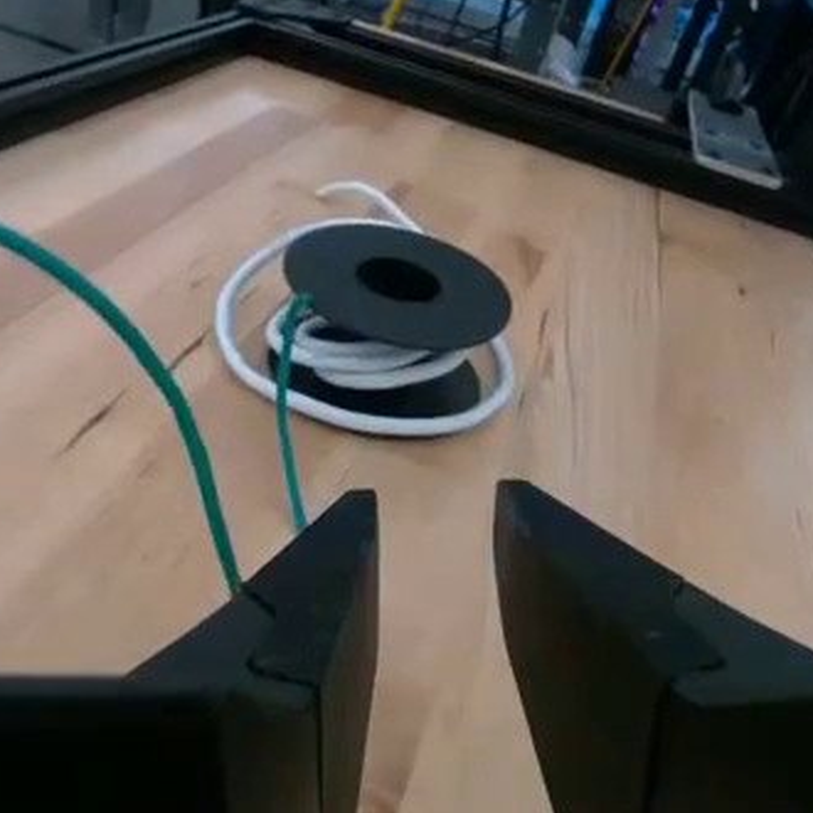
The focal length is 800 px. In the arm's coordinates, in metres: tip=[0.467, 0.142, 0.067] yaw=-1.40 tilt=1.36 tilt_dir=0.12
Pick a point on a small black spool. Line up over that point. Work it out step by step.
Small black spool: pixel (444, 289)
Spot straight below the gripper: (339, 787)
Error right in the picture ≈ 0.018 m
Error up in the picture ≈ 0.130 m
Picture right, in the arm's axes = (cos(yaw), sin(yaw)) = (cos(-1.40), sin(-1.40)) = (0.170, -0.985)
Picture up, in the arm's axes = (-sin(yaw), cos(yaw)) = (0.985, 0.170)
Move = error right × picture right + error up × picture up = 0.018 × (0.170, -0.985) + 0.130 × (0.985, 0.170) = (0.131, 0.004) m
Target = tip + move = (0.467, 0.142) + (0.131, 0.004) = (0.598, 0.146) m
Distance to move = √(0.131² + 0.004²) = 0.131 m
Lined up already (within 0.02 m)? 0.131 ≥ 0.02, so no
